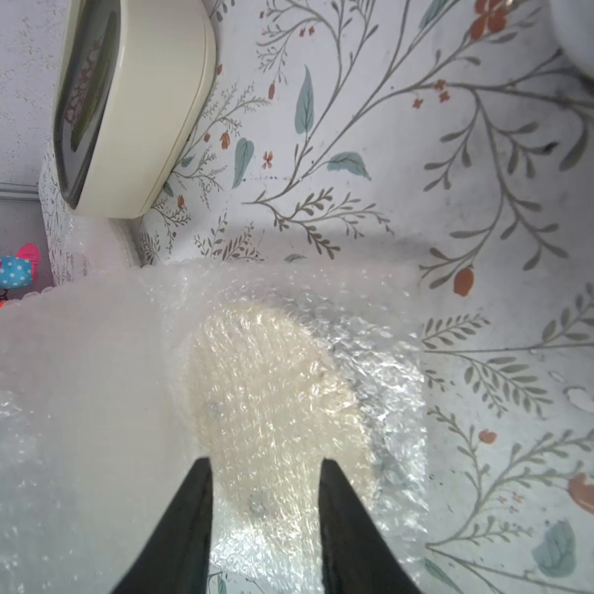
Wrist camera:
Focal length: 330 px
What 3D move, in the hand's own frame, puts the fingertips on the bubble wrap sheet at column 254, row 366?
left: 0.008m, down: 0.042m, forward: 0.101m
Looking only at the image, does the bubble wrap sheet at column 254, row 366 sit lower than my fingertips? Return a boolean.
false
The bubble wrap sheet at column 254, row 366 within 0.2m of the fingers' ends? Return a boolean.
true
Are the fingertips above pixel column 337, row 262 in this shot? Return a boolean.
false
